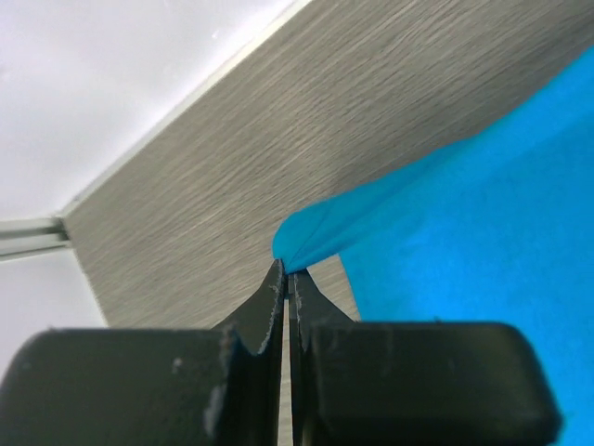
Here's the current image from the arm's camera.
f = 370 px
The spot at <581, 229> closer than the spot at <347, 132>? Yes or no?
Yes.
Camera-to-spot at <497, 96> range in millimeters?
Looks like 190 millimetres.
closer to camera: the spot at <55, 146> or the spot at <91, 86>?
That's the spot at <91, 86>.
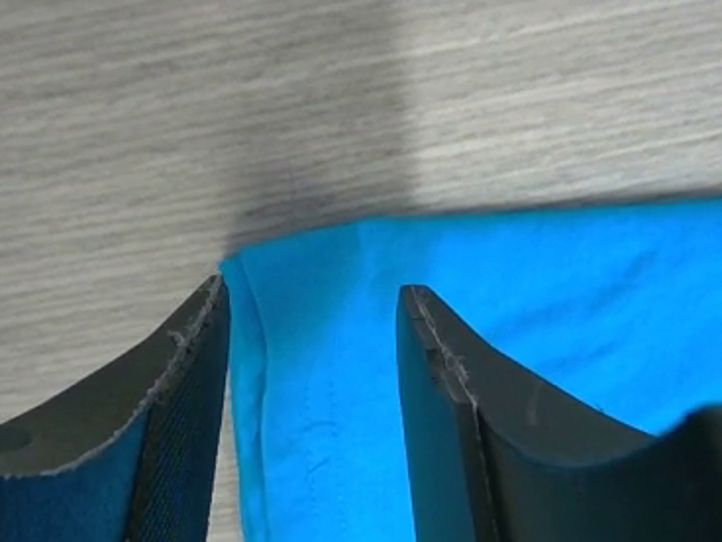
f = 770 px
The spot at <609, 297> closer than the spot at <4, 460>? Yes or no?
No.
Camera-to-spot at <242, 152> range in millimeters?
Looks like 170 millimetres.
